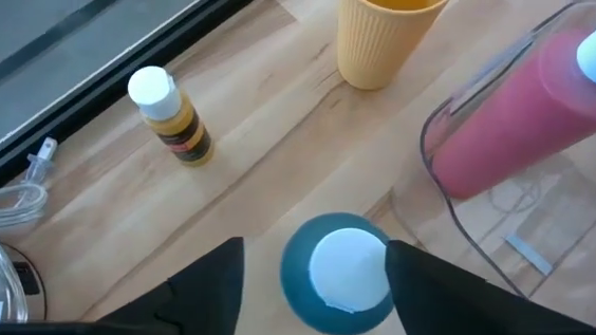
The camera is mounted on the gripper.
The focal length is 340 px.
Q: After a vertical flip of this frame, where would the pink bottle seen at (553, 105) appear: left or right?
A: right
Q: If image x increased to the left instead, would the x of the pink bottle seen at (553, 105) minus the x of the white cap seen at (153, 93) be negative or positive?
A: negative
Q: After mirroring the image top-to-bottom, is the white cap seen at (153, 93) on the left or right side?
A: left
